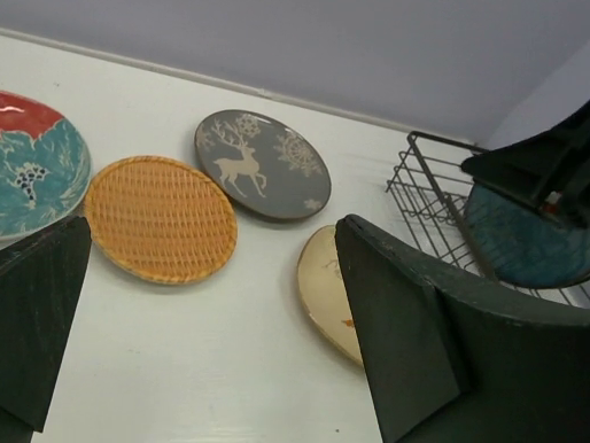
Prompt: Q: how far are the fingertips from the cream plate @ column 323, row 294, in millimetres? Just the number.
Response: 412

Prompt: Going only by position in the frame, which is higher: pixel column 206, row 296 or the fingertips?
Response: the fingertips

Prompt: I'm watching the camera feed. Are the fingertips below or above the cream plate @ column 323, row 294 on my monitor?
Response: above

